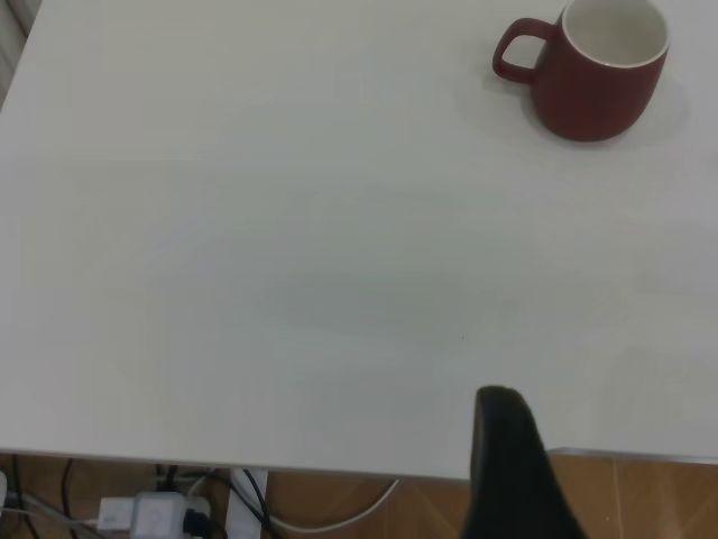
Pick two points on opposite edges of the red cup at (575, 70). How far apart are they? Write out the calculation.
True size ≈ 13.0 cm
Endpoints: (494, 70), (661, 70)
Size in pixels = 661 - 494 = 167 px
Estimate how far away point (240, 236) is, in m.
0.51
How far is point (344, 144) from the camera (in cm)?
54.4
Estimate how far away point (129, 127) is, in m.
0.55
